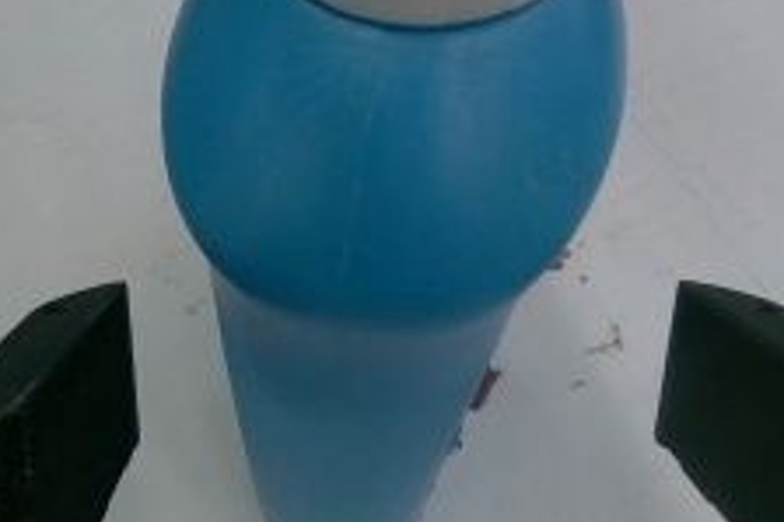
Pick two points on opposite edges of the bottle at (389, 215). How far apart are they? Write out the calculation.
Physical size: about 4.2 cm
Opposite edges: (183, 215), (582, 215)
Size in pixels = 582 - 183 = 399 px
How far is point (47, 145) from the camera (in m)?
0.277
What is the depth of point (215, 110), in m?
0.077
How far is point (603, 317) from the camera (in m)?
0.246
